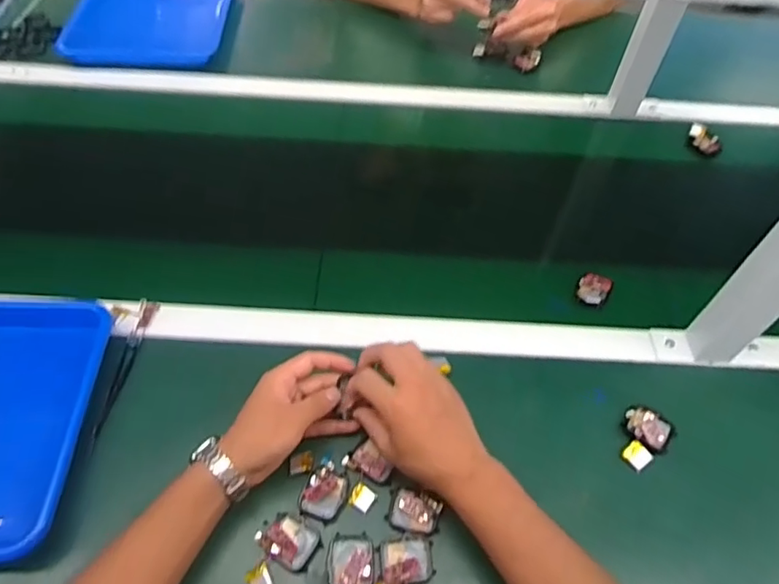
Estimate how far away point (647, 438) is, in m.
0.55
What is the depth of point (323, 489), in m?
0.51
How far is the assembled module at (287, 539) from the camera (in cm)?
48.4
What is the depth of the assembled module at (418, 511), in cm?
50.3
